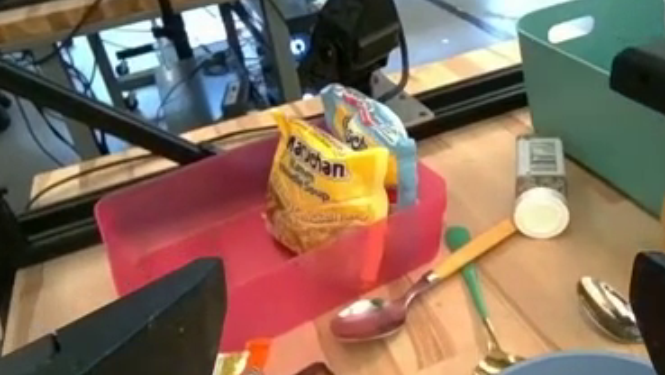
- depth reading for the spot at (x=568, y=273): 0.443 m
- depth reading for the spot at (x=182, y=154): 0.573 m
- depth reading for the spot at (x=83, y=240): 0.584 m
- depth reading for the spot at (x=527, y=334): 0.403 m
